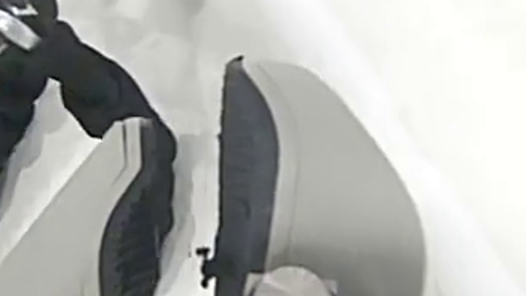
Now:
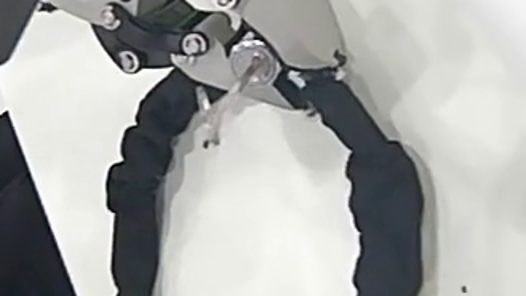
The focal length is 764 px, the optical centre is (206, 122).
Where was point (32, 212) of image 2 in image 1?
out of view
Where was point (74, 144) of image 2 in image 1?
out of view
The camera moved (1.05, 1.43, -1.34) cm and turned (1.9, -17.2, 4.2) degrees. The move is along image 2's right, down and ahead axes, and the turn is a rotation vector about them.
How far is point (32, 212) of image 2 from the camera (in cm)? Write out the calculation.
In image 1: out of view, so can't triangulate
Estimated depth ≈ 73.1 cm
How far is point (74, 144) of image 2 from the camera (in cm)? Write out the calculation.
In image 1: out of view, so can't triangulate
Estimated depth ≈ 45.9 cm
